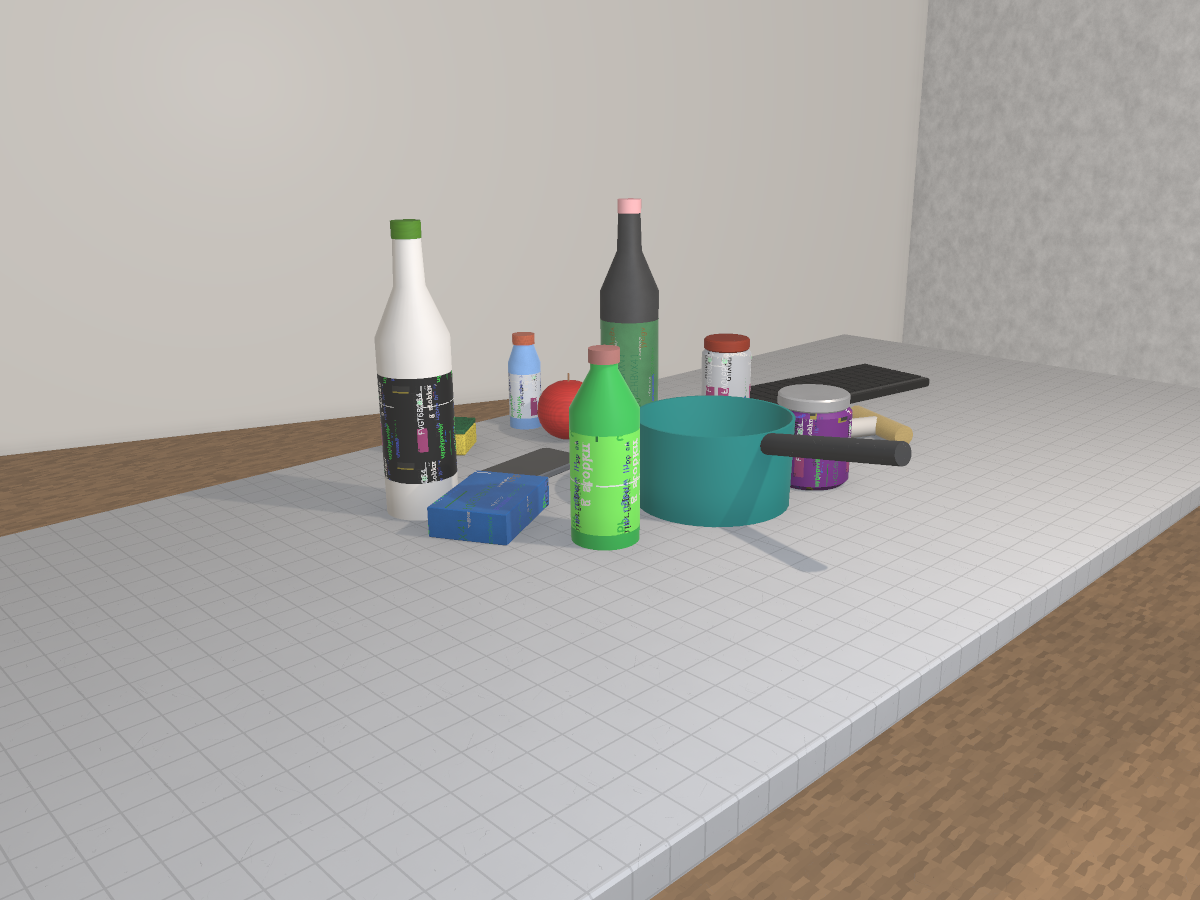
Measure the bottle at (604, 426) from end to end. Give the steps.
Physical span ≈ 19.5 cm
Opposite edges: (604, 345), (604, 550)
Span in the image = 550 − 345 = 205 px
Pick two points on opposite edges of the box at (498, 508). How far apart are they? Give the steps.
Physical span ≈ 11.1 cm
Opposite edges: (434, 502), (540, 512)
Span in the image = √((540 − 434)² + (512 − 502)²) = 106 px
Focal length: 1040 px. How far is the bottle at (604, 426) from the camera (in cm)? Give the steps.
Depth = focal length × physical span / span in the image = 1040 × 19.5 / 205 = 98.9 cm
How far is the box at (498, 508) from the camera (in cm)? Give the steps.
Depth = focal length × physical span / span in the image = 1040 × 11.1 / 106 = 108.9 cm
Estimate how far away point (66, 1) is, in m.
3.50
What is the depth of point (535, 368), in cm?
138.0
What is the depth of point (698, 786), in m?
0.64
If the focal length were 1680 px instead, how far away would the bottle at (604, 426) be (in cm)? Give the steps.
Depth = focal length × physical span / span in the image = 1680 × 19.5 / 205 = 159.8 cm
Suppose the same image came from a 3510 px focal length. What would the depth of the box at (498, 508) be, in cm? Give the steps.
Depth = focal length × physical span / span in the image = 3510 × 11.1 / 106 = 367.6 cm
